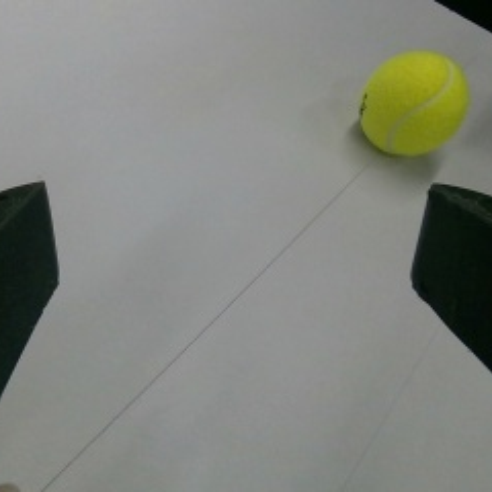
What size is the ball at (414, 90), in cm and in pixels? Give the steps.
Real span ≈ 6.5 cm
Edge pixels: (414, 50), (414, 154)
Span in pixels = 154 − 50 = 104 px
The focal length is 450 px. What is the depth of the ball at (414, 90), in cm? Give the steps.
Depth = focal length × real span / span in pixels = 450 × 6.5 / 104 = 28.1 cm
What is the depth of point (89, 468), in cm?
17.7
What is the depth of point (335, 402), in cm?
21.2
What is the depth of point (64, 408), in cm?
18.7
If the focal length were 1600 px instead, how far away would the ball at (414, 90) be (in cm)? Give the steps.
Depth = focal length × real span / span in pixels = 1600 × 6.5 / 104 = 100.0 cm
